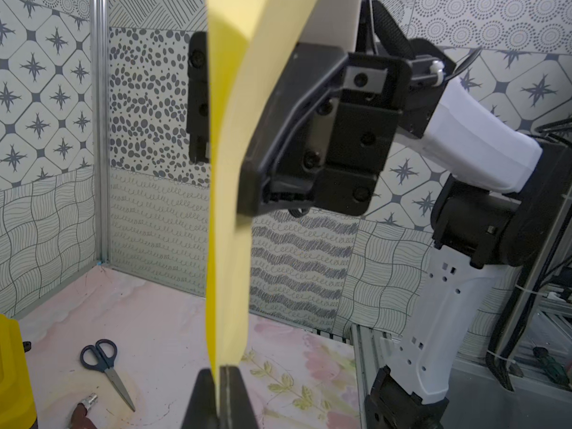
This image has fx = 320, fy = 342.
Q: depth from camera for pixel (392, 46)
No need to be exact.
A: around 23cm
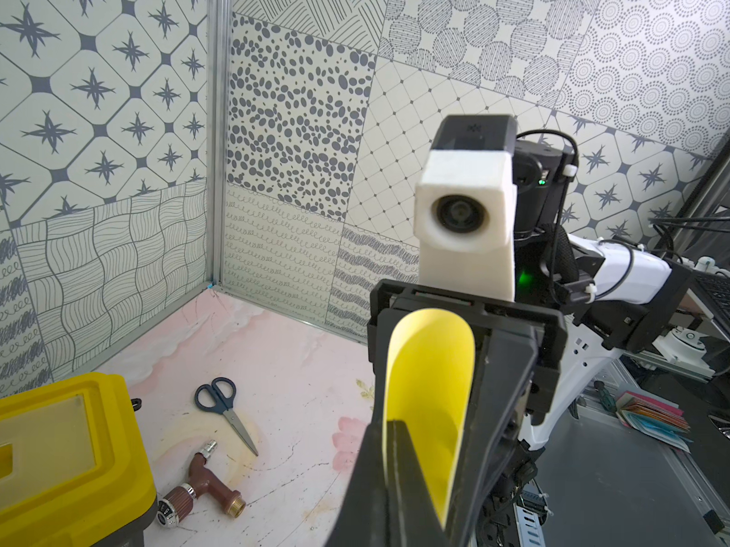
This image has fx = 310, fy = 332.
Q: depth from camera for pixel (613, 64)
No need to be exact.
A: around 52cm
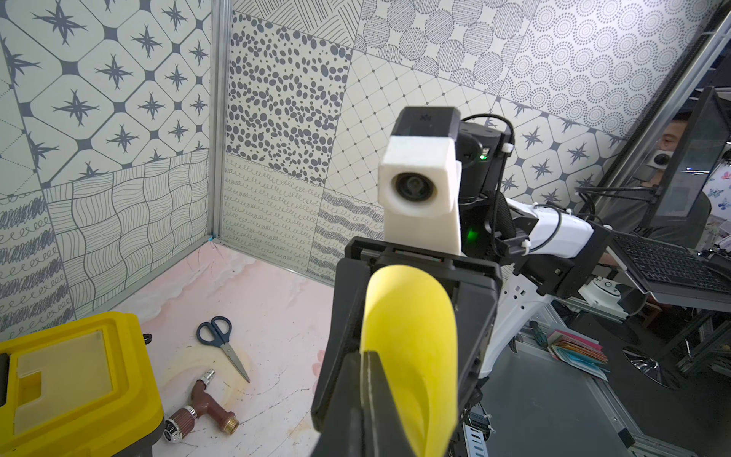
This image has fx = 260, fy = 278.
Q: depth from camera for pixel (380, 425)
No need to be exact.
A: around 6cm
